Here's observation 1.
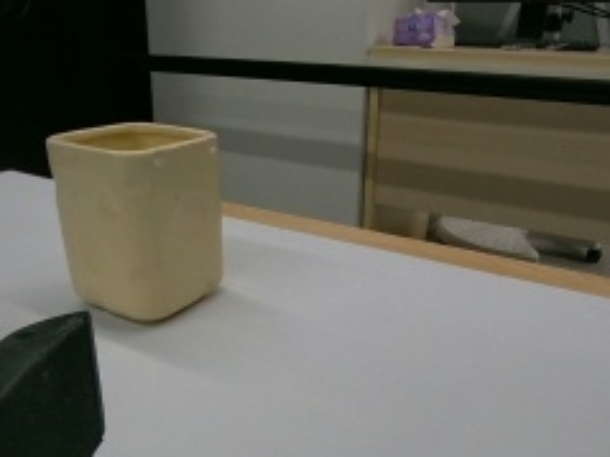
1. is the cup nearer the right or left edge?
left
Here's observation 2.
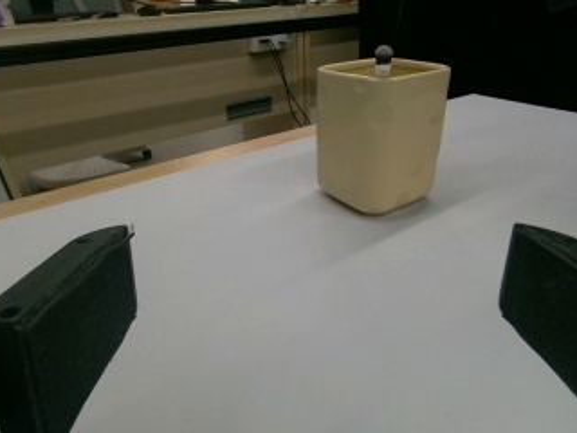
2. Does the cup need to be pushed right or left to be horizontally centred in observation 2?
left
